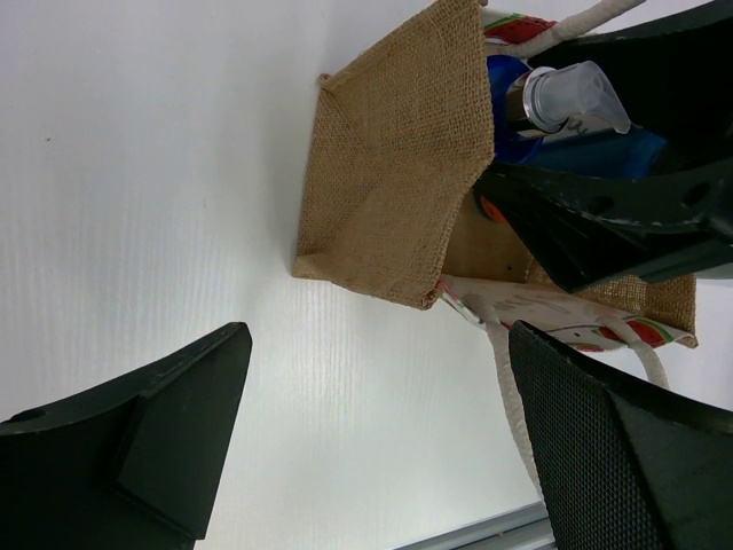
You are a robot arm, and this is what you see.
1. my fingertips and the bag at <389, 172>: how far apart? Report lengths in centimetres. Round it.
13
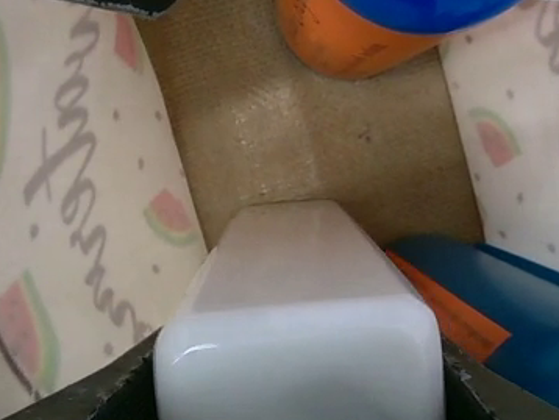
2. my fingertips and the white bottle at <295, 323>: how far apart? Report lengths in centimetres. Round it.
5
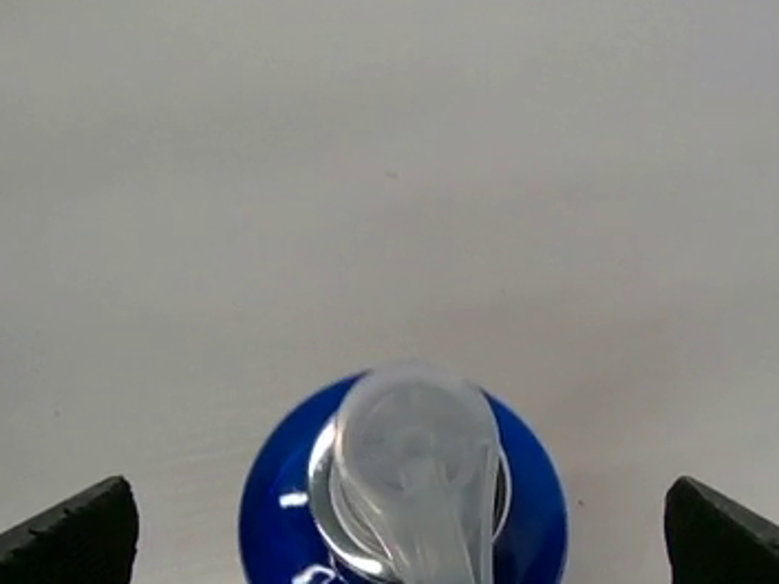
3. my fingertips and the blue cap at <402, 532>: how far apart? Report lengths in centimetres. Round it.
5
